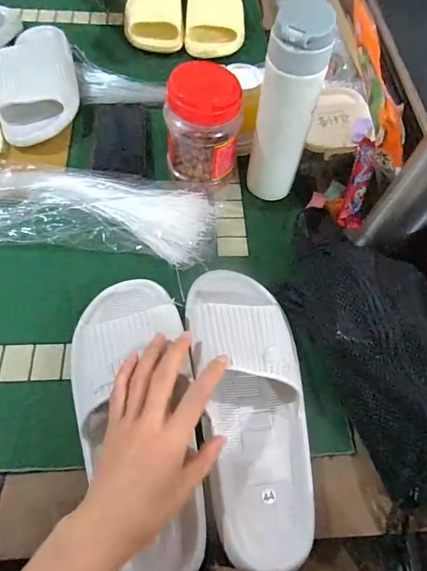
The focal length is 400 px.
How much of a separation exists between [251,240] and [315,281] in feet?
0.34

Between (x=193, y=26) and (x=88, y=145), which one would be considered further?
(x=193, y=26)

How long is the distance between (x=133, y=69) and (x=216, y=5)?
211 mm

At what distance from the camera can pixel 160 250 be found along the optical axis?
1.587 ft

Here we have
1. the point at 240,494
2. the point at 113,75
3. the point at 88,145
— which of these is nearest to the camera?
the point at 240,494

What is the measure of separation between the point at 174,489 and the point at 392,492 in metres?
0.22

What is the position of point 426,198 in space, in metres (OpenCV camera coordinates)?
(0.228, -0.093, 0.426)

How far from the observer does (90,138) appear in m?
0.59

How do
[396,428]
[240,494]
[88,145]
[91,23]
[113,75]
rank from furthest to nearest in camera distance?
[91,23], [113,75], [88,145], [396,428], [240,494]

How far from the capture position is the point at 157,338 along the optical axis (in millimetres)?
371

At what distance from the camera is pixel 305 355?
44.5cm

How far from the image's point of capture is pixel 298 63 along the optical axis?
15.33 inches

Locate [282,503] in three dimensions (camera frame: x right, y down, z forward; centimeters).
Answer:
(6.2, 19.6, 36.0)

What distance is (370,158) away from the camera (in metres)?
0.52

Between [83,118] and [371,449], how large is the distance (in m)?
0.59

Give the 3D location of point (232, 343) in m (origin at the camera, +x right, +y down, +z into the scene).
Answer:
(0.019, 0.055, 0.381)

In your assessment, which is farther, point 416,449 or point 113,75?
point 113,75

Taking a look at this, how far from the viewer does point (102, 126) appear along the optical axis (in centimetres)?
60.8

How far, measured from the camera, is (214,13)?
2.394 feet

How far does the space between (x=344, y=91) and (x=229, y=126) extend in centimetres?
18.6

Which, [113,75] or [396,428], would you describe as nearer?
[396,428]

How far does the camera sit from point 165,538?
34.2 cm

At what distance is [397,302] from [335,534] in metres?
0.24
